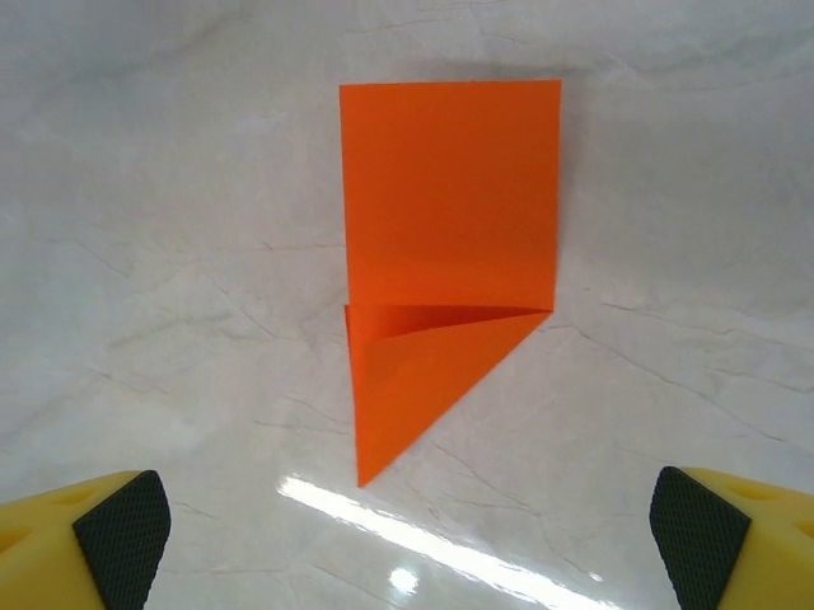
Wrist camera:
Along the approach axis only, how far from the fingertips to the orange paper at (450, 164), in inches? Digits only.
=> 6.1
how much sideways and how much vertical for the gripper to target the orange paper
Report lengths in inches. Digits only. Count left and down as positive.
=> [-0.8, -1.3]
